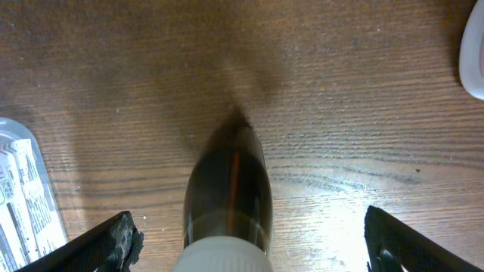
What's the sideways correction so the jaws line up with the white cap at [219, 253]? Left 4 mm.
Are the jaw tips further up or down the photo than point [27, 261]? Up.
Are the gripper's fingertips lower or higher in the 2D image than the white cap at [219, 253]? Higher.
